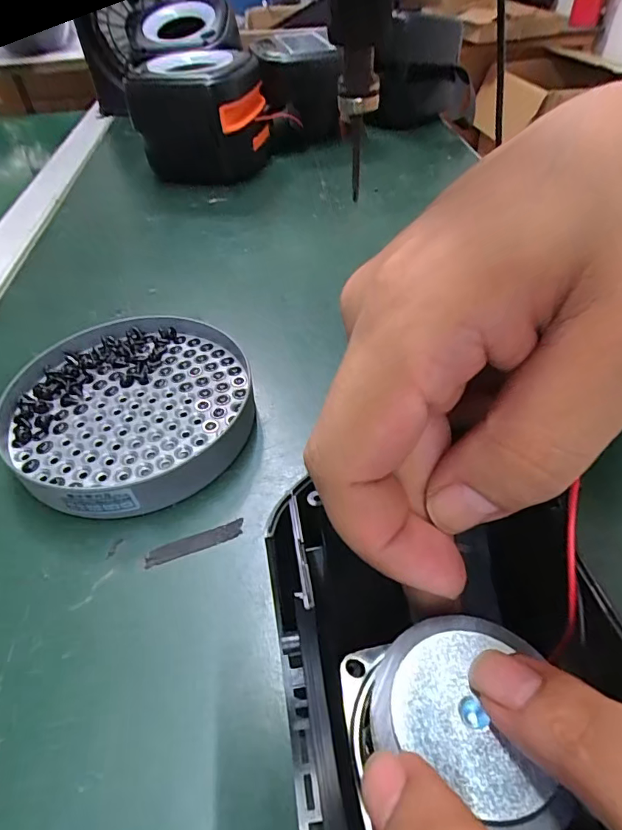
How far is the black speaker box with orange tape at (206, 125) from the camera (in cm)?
43.6
